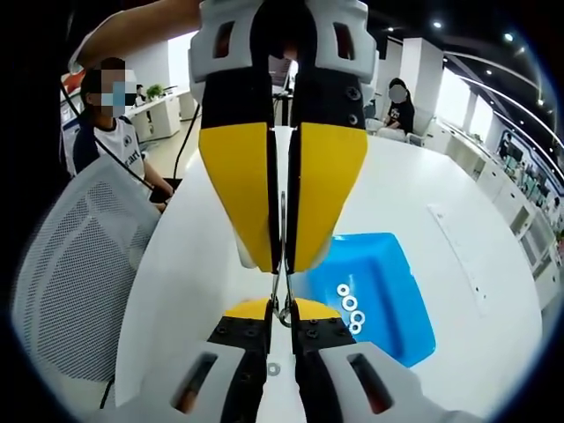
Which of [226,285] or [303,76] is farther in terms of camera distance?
[226,285]

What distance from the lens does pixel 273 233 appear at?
0.057m

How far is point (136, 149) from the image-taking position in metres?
0.592

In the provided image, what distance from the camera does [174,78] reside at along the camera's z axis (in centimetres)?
297.8

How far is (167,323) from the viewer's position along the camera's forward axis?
6.44 inches

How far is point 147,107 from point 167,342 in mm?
3182

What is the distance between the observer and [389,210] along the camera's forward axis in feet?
1.088

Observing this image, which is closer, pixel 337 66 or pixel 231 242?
pixel 337 66

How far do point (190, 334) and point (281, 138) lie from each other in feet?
1.813

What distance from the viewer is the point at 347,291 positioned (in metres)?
0.208

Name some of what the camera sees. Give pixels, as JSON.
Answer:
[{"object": "thin metal tweezers", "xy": [282, 265]}]

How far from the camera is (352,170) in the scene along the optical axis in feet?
0.162

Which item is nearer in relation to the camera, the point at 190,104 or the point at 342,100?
the point at 342,100

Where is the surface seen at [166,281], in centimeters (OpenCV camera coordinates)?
(-15.9, 9.0, 20.5)

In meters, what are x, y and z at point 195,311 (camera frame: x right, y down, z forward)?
(-0.106, 0.115, 0.183)

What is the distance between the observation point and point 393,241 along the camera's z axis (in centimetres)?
21.2

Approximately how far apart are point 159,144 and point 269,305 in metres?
3.299

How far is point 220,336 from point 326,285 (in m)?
0.180
